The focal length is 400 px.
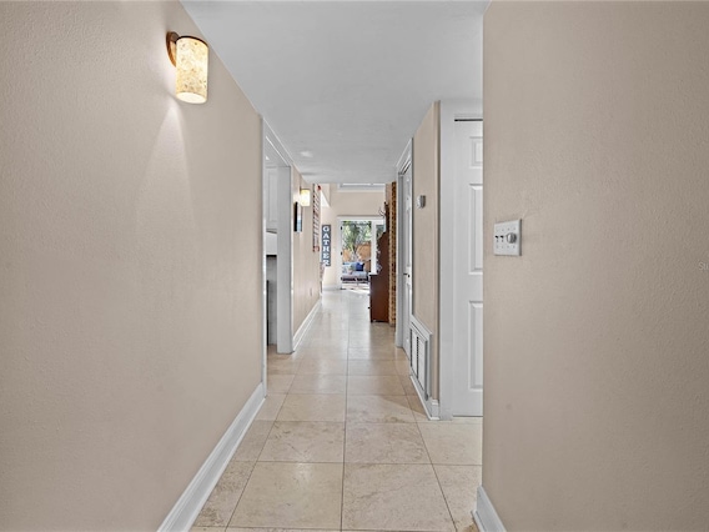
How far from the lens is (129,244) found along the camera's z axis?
120 cm

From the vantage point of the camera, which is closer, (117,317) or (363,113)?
(117,317)

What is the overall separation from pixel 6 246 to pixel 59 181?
0.67ft

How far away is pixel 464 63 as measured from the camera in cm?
210

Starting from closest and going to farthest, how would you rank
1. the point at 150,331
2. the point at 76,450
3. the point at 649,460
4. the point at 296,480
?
the point at 649,460, the point at 76,450, the point at 150,331, the point at 296,480

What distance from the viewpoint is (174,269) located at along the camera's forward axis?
1511 mm

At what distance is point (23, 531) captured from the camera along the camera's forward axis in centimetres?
82

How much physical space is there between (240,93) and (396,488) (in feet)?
7.60

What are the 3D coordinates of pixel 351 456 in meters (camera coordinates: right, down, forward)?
(-0.02, 1.02, 2.15)

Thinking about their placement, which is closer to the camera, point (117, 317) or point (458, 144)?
point (117, 317)

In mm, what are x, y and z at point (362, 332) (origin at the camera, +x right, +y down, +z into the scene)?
(105, 910, 5498)

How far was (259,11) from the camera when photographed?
5.34 ft

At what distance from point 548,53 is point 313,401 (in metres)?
2.56

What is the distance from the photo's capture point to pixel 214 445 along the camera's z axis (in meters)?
1.94

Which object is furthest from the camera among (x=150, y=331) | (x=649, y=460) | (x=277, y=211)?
(x=277, y=211)

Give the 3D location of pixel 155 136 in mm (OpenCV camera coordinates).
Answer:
(-682, -442, 1359)

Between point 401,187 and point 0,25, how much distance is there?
4089mm

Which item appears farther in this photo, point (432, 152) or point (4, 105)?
point (432, 152)

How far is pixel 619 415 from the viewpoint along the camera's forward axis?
0.81 meters

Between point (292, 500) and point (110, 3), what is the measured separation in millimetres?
1934

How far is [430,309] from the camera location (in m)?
2.87

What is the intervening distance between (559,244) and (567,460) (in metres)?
0.53

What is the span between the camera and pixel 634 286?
755mm
